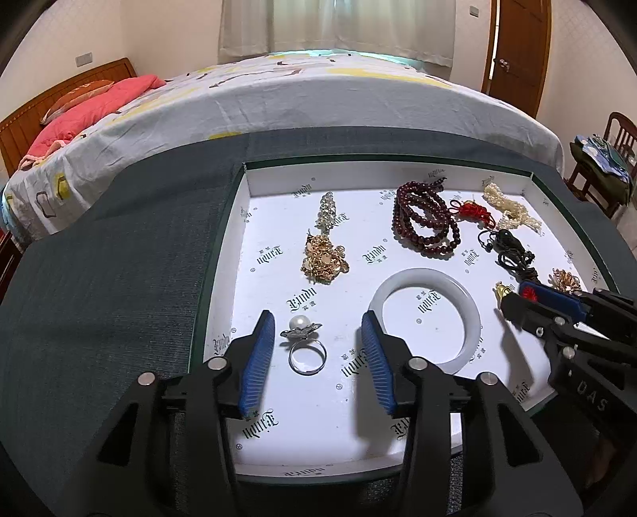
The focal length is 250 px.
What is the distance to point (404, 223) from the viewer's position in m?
0.18

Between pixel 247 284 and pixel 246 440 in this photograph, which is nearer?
pixel 246 440

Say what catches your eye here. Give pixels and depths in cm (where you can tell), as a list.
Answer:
- white jade bangle (426, 316)
- pearl (305, 346): 12.3 cm
- white-lined tray (255, 187): 20.3 cm
- bed (319, 92): 34.5 cm
- dark green cloth (120, 259): 16.7 cm

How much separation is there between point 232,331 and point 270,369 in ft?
0.10

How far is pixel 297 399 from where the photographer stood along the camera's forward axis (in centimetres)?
10.4

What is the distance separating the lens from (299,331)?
0.12 m

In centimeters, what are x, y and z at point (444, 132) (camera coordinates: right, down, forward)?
(22.9, -22.6, 36.3)

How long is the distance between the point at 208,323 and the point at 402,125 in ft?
1.39

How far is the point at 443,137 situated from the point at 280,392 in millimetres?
434

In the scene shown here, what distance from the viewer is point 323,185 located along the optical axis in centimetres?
20.8

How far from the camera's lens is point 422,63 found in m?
1.25

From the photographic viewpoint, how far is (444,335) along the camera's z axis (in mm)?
123

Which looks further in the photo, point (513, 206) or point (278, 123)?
point (278, 123)

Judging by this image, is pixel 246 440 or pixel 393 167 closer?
pixel 246 440

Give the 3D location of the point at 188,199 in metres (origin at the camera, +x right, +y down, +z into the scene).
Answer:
(-0.136, -0.060, 0.225)

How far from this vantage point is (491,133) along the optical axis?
363 millimetres

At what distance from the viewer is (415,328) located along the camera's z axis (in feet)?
0.42

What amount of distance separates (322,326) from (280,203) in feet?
0.37
